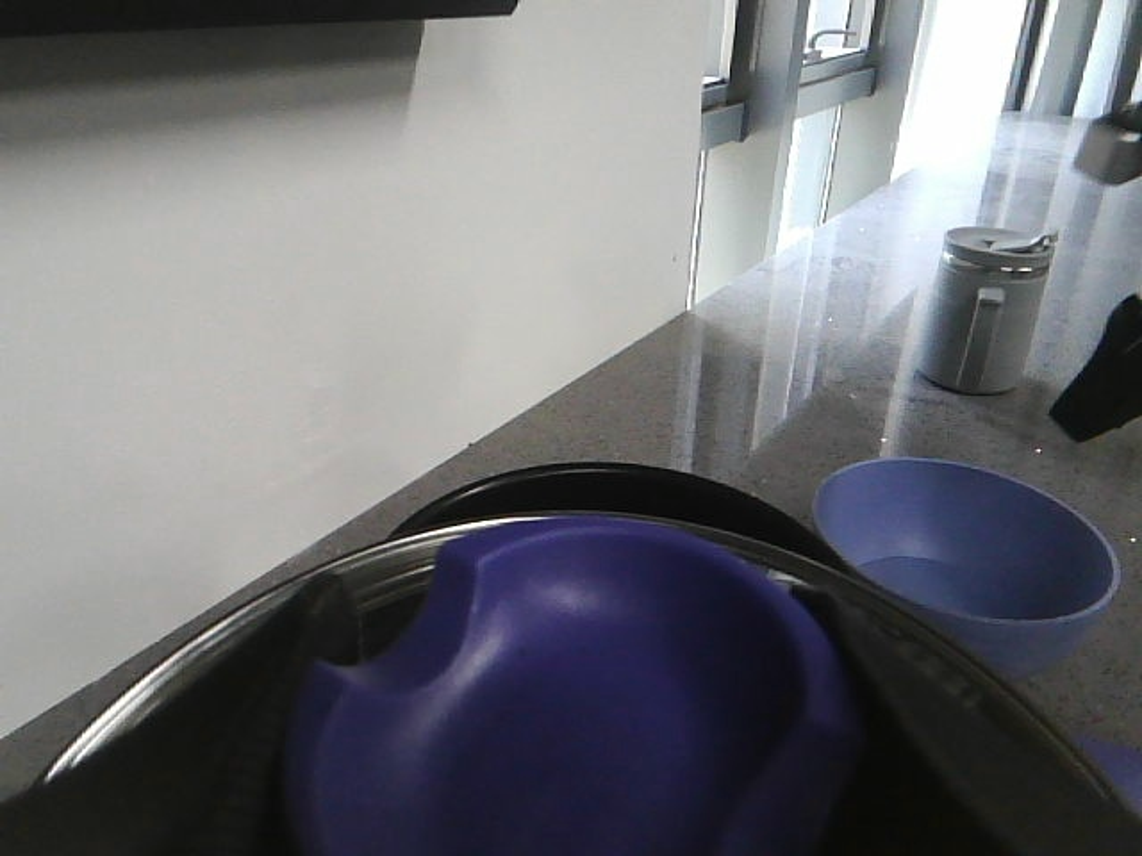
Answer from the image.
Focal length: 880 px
**Which way should the camera pan to push the light blue bowl at <985, 553> further from the centre of the view, left or right?**
left

**Would a gripper starting at the right edge of the image have less or more risk of hitting the light blue bowl at <985, 553> than one at the left edge?**
more

